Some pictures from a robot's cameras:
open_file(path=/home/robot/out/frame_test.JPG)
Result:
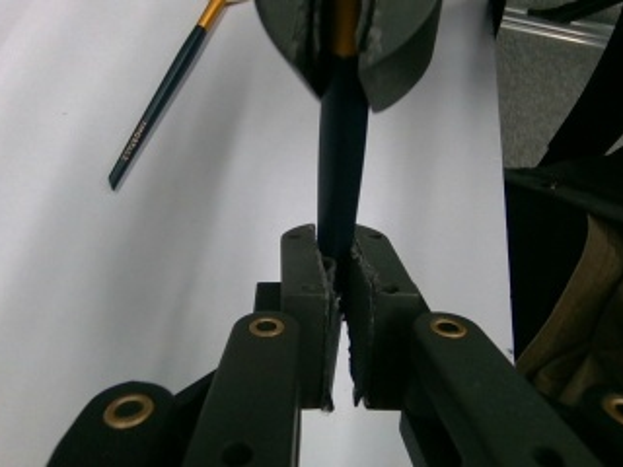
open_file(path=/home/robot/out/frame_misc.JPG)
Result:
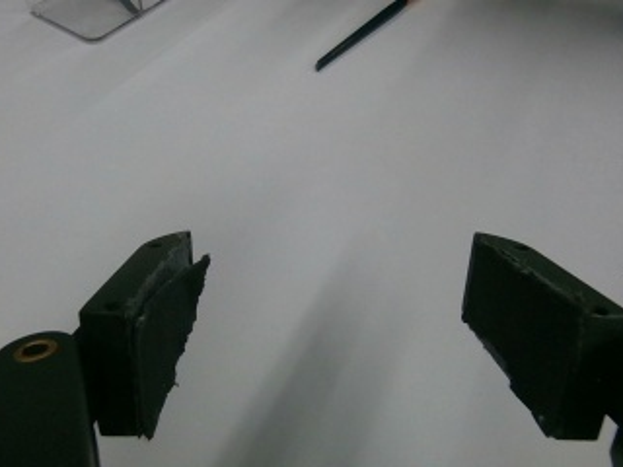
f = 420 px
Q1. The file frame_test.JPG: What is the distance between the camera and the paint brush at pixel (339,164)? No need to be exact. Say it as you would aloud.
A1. eight centimetres

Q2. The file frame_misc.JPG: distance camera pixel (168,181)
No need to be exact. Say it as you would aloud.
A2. twenty centimetres

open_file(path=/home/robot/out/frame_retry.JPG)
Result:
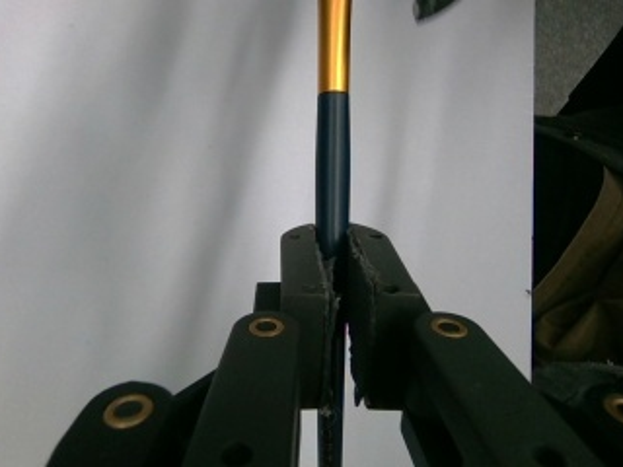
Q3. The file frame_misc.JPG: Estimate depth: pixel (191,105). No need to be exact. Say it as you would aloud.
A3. twenty-three centimetres

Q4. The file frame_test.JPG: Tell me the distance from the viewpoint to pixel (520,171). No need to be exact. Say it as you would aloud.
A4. forty-three centimetres

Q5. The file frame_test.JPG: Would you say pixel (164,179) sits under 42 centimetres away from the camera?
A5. yes

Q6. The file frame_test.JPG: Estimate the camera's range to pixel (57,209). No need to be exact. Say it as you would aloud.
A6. nineteen centimetres

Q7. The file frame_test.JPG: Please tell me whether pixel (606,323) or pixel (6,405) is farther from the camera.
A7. pixel (606,323)

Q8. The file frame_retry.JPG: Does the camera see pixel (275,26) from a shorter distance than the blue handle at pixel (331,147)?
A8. no

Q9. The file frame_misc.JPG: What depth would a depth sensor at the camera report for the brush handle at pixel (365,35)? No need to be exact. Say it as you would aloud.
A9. twenty-nine centimetres

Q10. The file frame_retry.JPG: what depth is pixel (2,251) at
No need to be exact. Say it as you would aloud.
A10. sixteen centimetres

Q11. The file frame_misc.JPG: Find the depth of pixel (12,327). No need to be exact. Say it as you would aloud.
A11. sixteen centimetres

